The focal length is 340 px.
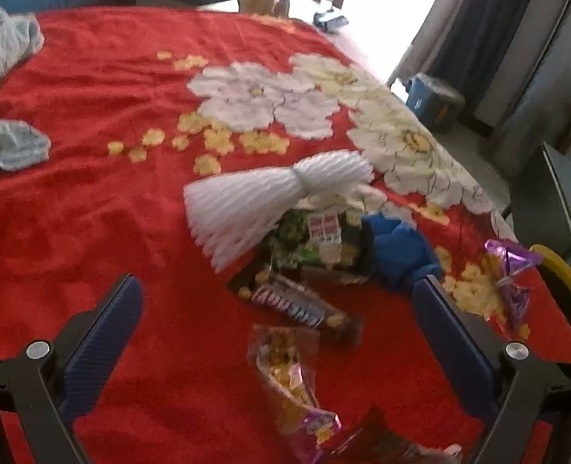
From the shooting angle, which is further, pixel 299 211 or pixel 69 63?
pixel 69 63

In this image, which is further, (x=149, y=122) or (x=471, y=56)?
(x=471, y=56)

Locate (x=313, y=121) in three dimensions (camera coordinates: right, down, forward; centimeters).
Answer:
(2.9, -11.2, 33.1)

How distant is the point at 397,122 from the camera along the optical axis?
1.225 feet

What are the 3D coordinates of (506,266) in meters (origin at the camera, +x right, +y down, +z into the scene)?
(0.184, 0.035, 0.241)

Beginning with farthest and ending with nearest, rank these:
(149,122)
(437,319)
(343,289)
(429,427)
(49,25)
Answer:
1. (49,25)
2. (149,122)
3. (343,289)
4. (429,427)
5. (437,319)

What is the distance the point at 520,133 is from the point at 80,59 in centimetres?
199.9

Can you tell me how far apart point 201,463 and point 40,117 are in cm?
28.5

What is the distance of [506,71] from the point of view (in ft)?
5.140

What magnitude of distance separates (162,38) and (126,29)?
0.070m

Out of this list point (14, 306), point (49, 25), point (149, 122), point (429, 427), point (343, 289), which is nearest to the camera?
point (14, 306)

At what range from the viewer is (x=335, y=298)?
0.682 ft

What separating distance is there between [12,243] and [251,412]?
0.167 meters

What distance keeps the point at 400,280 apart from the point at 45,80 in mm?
373

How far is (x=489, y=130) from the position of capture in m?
1.846

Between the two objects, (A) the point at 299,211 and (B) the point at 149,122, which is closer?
(A) the point at 299,211

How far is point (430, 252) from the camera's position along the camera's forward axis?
226 millimetres

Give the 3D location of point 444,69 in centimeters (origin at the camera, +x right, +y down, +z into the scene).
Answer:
(97.6, -95.1, 172.2)

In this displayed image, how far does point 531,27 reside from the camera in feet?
4.302

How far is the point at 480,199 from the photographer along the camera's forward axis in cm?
32.0

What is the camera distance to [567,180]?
89.5 centimetres

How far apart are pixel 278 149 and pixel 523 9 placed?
205.6 cm

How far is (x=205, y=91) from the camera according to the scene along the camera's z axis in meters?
0.315
